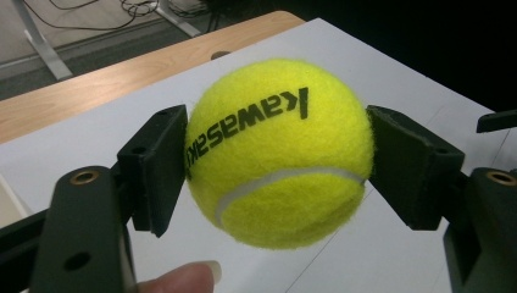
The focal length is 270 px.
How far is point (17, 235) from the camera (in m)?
0.065
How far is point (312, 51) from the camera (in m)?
0.481
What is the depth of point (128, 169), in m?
0.076
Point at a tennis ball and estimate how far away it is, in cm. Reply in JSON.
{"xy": [278, 148], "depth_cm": 7.7}
